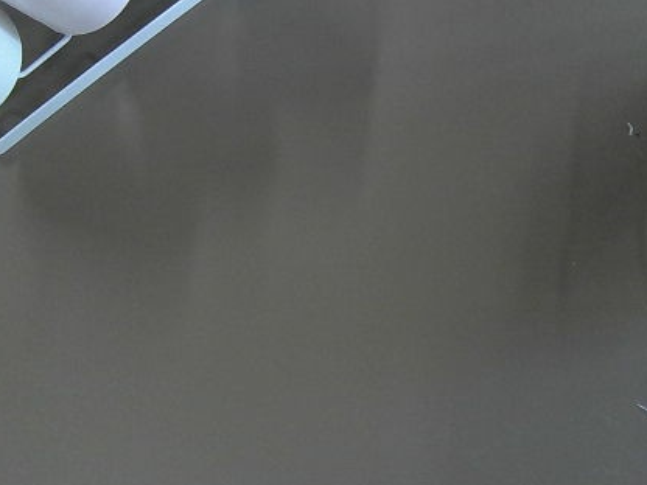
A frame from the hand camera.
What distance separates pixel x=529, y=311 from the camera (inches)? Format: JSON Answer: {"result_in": 16.6}
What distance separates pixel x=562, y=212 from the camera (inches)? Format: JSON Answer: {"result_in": 16.8}
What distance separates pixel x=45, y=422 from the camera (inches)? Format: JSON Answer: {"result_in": 16.6}
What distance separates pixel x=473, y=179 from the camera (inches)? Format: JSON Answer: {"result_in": 16.9}
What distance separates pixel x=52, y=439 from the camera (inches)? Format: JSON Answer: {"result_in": 16.6}
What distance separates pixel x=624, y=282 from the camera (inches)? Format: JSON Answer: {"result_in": 16.6}
